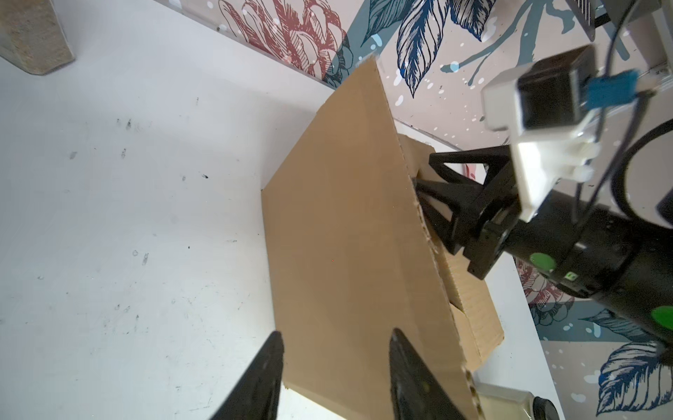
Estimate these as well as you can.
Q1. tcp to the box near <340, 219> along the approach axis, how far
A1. 10.2cm

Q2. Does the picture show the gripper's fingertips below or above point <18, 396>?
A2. above

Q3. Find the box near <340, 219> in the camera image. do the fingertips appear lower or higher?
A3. lower

